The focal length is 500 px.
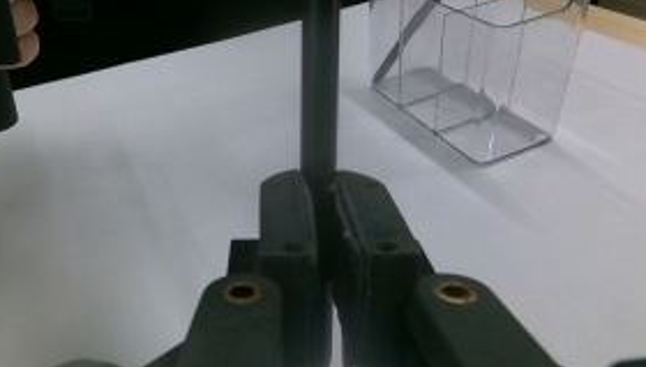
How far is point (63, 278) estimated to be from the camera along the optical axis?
25.2cm

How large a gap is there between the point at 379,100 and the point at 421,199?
11.6 cm

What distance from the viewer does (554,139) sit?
321mm

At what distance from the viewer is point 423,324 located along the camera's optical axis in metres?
0.07

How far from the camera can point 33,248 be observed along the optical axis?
0.27 metres

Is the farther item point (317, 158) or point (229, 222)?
point (229, 222)

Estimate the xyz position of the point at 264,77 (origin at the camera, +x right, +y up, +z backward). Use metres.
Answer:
(-0.051, 0.090, -0.422)

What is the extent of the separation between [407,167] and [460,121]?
4.0 cm

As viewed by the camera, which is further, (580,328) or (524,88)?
(524,88)

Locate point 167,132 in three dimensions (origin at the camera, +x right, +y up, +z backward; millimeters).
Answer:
(-115, 38, -362)

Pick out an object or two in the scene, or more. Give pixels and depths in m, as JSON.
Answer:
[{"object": "organizer", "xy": [478, 47], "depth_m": 0.267}, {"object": "pen", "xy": [317, 47], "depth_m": 0.082}]

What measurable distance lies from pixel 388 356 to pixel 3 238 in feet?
0.94

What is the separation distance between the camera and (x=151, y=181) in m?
0.32

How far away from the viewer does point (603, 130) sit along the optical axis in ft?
1.07

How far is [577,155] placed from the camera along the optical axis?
306 millimetres

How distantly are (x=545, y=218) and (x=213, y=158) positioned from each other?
0.20 m

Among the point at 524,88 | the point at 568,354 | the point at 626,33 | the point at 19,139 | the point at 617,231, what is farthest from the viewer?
the point at 626,33

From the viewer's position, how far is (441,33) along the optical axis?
11.34 inches
